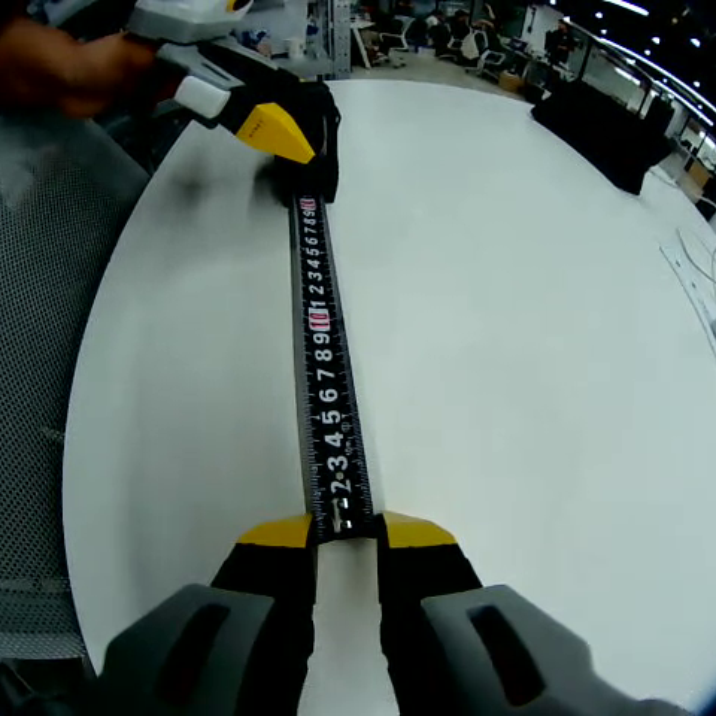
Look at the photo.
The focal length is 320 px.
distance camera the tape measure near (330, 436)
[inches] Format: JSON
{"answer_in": 4.9}
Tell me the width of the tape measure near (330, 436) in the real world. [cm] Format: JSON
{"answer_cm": 2.4}
